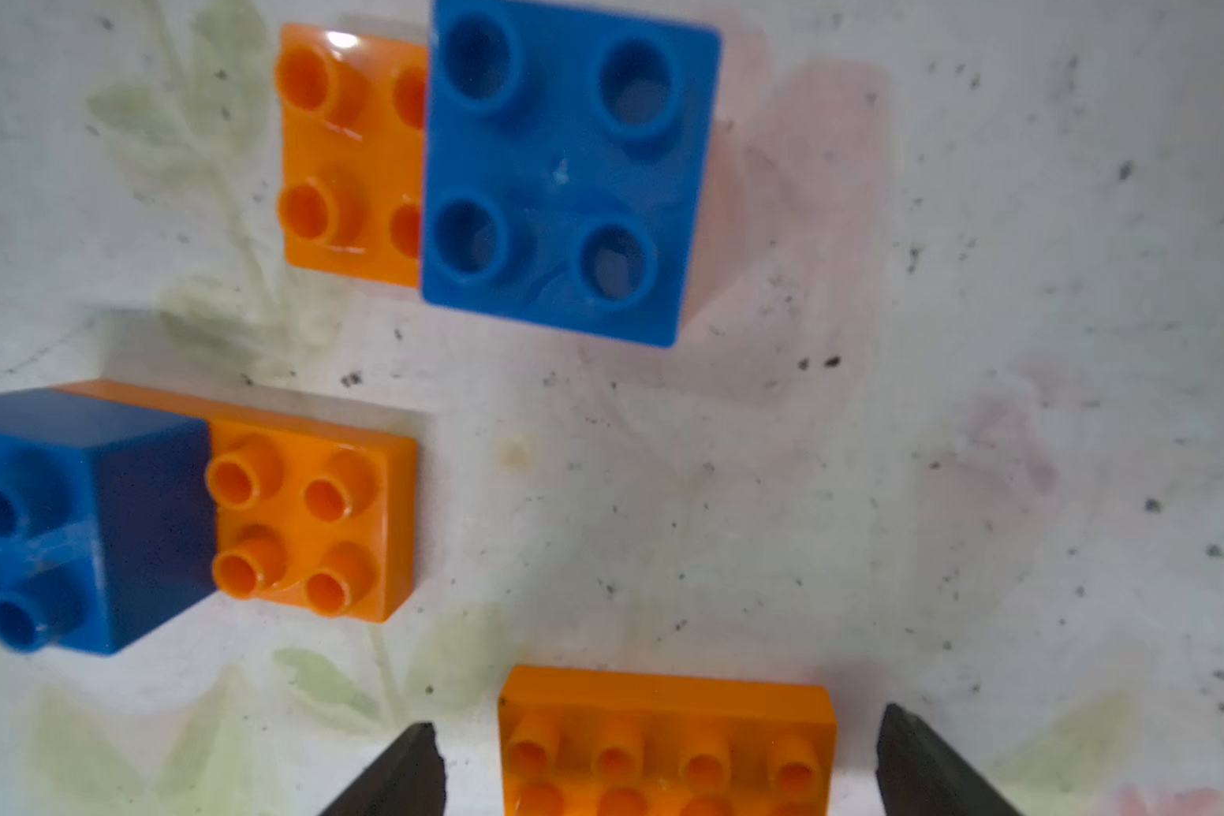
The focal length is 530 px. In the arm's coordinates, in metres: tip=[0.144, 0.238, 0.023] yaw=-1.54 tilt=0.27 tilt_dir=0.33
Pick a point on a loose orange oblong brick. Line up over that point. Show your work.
Loose orange oblong brick: pixel (665, 771)
Going straight down, the gripper lands at: (662, 731)
Offset right in the image ≈ 0.001 m
Offset up in the image ≈ -0.008 m
Image right, in the arm's axes = (cos(yaw), sin(yaw)) = (cos(-1.54), sin(-1.54)) = (0.031, -1.000)
Image up, in the arm's axes = (-sin(yaw), cos(yaw)) = (1.000, 0.031)
Move = offset right × image right + offset up × image up = 0.001 × (0.031, -1.000) + (-0.008) × (1.000, 0.031) = (-0.008, -0.001) m
Target = tip + move = (0.144, 0.238) + (-0.008, -0.001) = (0.136, 0.237) m
Length of the move = √((-0.008)² + (-0.001)²) = 0.008 m
Lined up before the move (within 0.02 m)? 0.008 < 0.02, so yes
